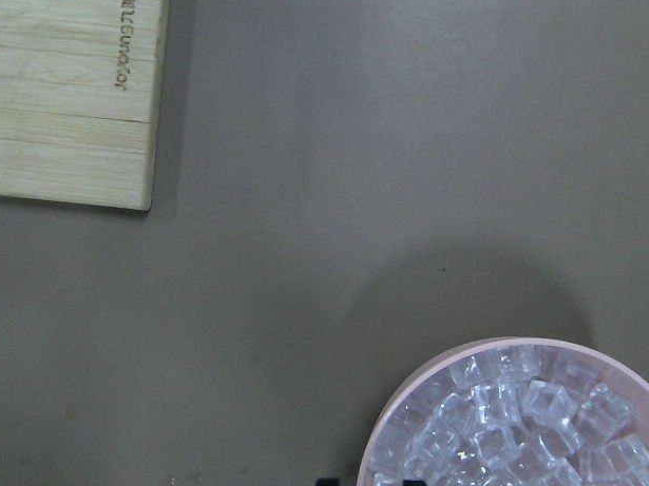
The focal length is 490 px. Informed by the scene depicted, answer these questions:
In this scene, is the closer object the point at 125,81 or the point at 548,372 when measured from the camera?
the point at 548,372

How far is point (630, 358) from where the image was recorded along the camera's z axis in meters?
0.37

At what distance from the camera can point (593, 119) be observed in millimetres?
362

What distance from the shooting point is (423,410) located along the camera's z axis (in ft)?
1.01

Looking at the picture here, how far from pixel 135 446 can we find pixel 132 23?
1.054 feet

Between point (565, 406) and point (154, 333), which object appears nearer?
point (565, 406)

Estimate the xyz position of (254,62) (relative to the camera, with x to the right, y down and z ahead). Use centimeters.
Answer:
(-5.3, -13.7, 36.9)

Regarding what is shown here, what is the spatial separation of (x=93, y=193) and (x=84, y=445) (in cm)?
19.8

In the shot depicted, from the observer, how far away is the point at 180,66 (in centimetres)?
37.1

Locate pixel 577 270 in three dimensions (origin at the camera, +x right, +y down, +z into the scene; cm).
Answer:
(19.1, 2.1, 36.7)

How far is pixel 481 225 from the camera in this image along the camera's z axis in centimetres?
36.8

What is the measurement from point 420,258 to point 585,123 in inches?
6.26

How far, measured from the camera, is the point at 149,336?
0.38 m

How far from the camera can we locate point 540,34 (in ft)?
1.19

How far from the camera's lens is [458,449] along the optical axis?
1.034 feet

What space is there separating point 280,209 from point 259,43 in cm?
12.6

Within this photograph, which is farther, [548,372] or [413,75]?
[413,75]

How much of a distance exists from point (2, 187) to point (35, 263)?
61 millimetres

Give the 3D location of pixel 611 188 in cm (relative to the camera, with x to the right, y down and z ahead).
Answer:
(21.6, -4.1, 36.4)

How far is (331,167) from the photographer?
0.37m

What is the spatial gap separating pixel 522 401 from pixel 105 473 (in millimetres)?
319
